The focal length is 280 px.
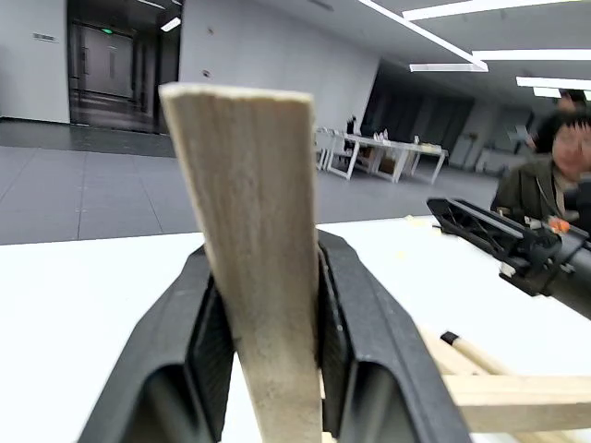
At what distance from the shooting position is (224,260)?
61 mm

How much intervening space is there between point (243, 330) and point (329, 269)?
1.03 inches

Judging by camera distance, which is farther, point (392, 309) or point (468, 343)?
point (468, 343)

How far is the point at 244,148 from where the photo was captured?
5.4 centimetres

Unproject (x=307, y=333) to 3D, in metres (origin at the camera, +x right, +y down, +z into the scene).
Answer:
(0.004, 0.026, 0.070)

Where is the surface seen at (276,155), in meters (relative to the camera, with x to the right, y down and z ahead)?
(-0.003, -0.015, 0.055)

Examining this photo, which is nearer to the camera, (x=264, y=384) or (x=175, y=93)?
(x=175, y=93)

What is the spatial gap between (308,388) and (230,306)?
36 millimetres

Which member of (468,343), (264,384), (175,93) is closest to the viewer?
(175,93)

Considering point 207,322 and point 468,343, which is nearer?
point 207,322

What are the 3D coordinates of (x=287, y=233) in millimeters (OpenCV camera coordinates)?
(-1, 0, 59)

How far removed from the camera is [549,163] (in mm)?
951

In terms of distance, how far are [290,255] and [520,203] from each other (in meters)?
1.233

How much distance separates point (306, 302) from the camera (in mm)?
66

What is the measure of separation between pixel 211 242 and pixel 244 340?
0.092 ft

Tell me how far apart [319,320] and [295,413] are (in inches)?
1.44

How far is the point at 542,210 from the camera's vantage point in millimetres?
959

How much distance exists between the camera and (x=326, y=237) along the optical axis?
0.257 feet

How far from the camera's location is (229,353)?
0.073 meters

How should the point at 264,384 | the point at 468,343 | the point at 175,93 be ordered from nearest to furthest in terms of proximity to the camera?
the point at 175,93, the point at 264,384, the point at 468,343

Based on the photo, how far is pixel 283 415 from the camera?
8.6 cm

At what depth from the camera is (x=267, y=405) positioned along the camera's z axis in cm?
8.3
